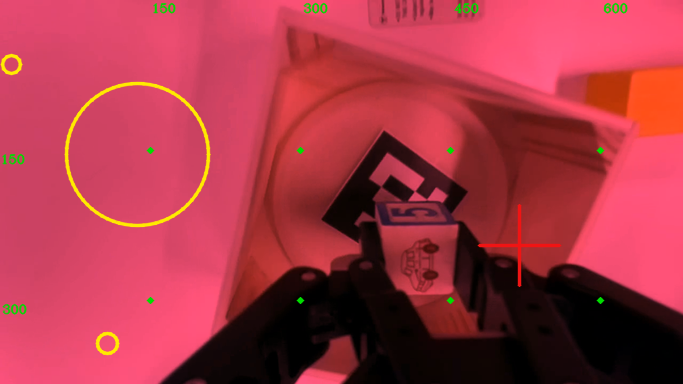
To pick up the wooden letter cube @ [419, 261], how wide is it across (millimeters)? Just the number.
29
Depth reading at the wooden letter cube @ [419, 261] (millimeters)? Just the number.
149
